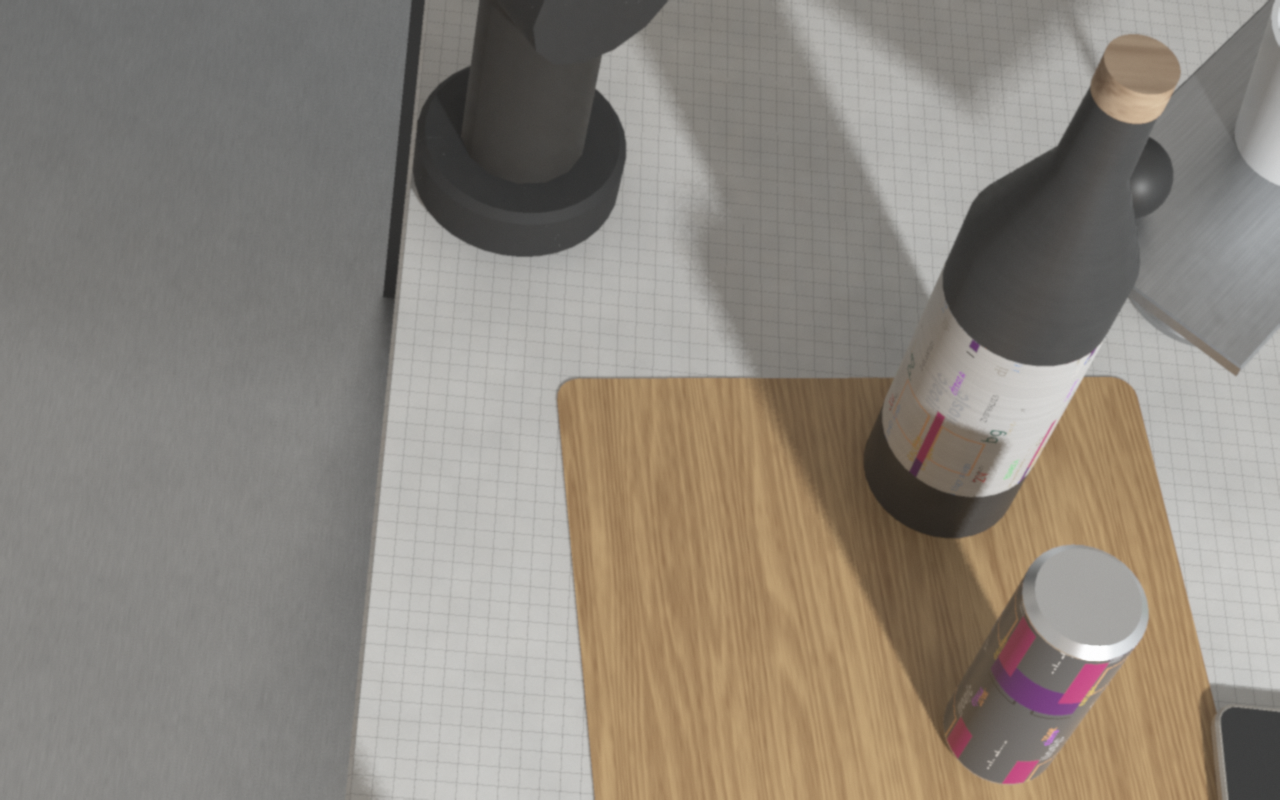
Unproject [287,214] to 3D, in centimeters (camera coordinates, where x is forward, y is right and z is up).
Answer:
(229.9, -34.9, 18.4)

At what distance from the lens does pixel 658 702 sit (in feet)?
3.409

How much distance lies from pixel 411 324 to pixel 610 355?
0.098 metres

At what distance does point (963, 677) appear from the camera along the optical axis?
3.379 feet

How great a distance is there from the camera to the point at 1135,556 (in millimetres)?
1118

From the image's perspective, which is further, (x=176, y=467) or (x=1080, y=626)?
(x=176, y=467)

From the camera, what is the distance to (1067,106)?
127.1cm

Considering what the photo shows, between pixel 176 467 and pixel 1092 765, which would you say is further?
pixel 176 467

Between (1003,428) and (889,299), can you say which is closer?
(1003,428)

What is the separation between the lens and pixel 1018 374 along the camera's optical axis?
0.989 metres

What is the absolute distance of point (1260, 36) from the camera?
1.156 meters

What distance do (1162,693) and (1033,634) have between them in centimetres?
16.8

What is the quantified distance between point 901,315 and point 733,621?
0.203 m

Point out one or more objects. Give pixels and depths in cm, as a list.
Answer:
- can (1045, 663): 94.6 cm

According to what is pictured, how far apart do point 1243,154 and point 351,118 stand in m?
1.405

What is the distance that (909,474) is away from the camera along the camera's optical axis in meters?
1.079

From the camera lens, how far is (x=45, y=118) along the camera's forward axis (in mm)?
2318

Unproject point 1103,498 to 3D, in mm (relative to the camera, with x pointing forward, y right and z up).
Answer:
(1134, 226, -48)
